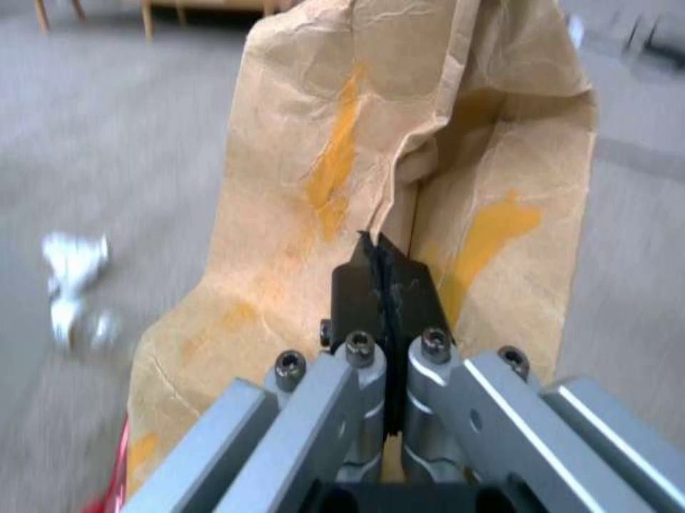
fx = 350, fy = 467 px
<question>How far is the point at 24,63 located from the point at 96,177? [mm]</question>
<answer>1107</answer>
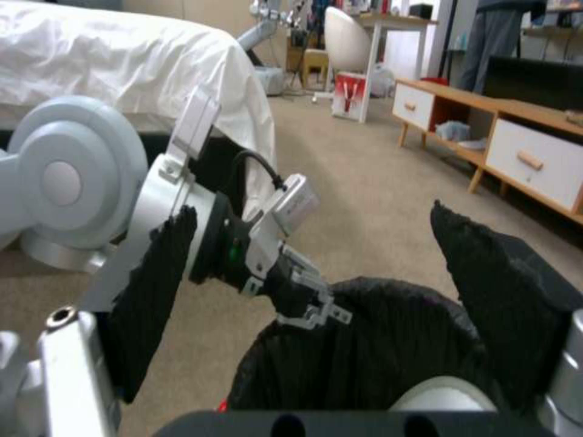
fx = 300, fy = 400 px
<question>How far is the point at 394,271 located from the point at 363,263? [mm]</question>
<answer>108</answer>
